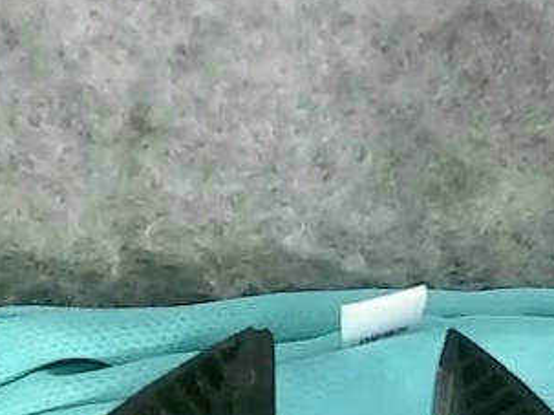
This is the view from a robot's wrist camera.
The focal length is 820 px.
### What's the camera's distance to the point at column 359, row 196 (cm)? Just the number.
14.7

### Along the viewing direction, how far away is the point at column 377, row 28 (cm)? Just the number.
13.4

### distance from camera to the point at column 331, row 143 (cm)? Just the number.
14.3

### I'd like the distance from the camera to the point at column 200, row 136. Report lengths in cm. Just the number.
14.4

### In this picture, how far from the camera is the point at column 293, row 189 (cm)? Just the number.
14.7

### Tell me how far into the scene the point at column 88, row 121 sits, measured from the camera. Report lengths in cm. Just the number.
14.4

### Depth of the point at column 196, row 94 from the viewer (cm)? Just the number.
14.0

